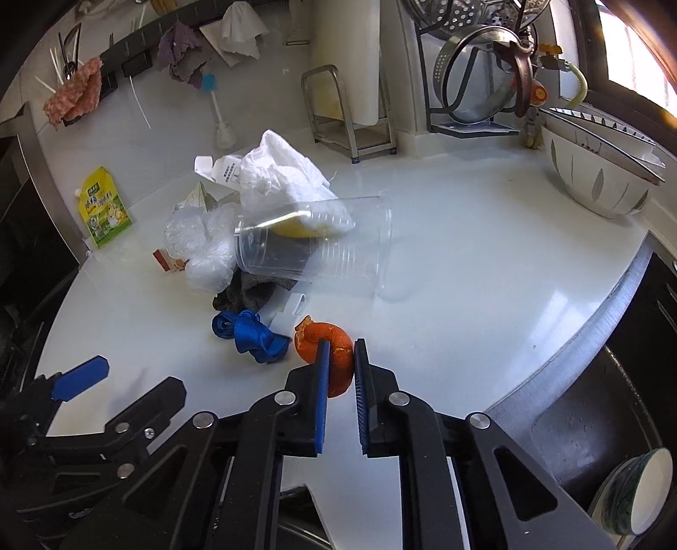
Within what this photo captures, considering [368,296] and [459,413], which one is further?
[368,296]

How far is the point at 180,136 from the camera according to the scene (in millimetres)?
410

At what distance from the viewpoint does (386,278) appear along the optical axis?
19.5 cm

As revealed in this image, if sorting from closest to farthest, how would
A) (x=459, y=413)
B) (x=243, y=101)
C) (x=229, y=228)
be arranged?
(x=459, y=413) → (x=229, y=228) → (x=243, y=101)

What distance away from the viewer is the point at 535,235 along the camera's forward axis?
19.8 centimetres

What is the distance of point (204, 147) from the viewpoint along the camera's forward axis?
45.1 cm

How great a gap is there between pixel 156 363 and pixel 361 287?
0.18m

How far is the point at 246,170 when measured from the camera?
5.60 inches

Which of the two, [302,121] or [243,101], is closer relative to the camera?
[243,101]

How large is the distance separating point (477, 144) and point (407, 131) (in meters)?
0.14

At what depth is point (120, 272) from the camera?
12.01 inches

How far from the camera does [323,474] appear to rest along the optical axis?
0.11m

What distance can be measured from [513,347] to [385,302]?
0.09 metres

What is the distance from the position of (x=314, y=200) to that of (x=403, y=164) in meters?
0.24

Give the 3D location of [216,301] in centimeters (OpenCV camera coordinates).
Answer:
(-10.2, 1.1, 19.7)

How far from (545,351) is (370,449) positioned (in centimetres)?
13.7

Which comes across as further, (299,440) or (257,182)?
(257,182)

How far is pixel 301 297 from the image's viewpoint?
19.7 cm

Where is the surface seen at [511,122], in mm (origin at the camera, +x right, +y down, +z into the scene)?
(316, -305, 327)

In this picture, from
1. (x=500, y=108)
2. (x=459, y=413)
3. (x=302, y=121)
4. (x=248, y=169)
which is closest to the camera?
(x=459, y=413)

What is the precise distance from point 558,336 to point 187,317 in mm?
296

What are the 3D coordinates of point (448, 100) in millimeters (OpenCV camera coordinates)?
(148, -258, 265)

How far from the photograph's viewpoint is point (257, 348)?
5.67 inches
